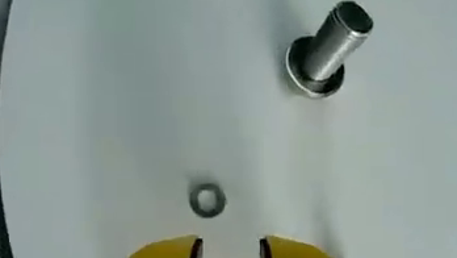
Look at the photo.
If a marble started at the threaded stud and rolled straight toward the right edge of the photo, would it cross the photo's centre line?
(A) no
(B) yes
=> A
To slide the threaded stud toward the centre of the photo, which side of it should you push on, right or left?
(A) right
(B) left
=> A
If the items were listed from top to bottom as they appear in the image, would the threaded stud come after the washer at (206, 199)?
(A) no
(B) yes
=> A
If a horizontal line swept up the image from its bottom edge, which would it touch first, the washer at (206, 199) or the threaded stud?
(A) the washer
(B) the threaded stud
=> A
